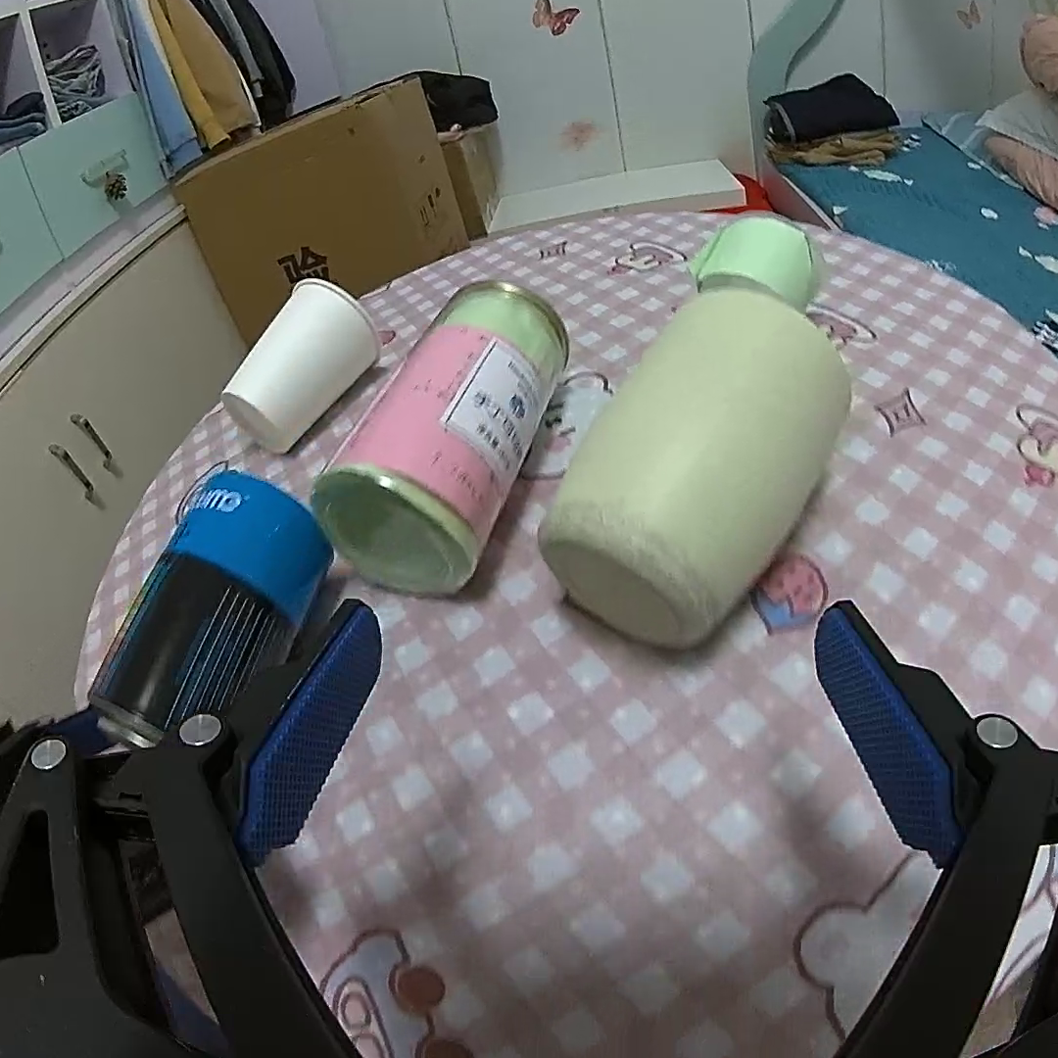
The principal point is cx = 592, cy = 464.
(1) position of the pale green bottle wrt camera, x right, y down, z forward, units inches?
Solution: (1.1, 0.4, 6.3)
(2) Assuming the axes x right, y down, z forward, what is the location of the paper cup in inches relative to the camera?
Solution: (-6.3, -1.7, 12.1)
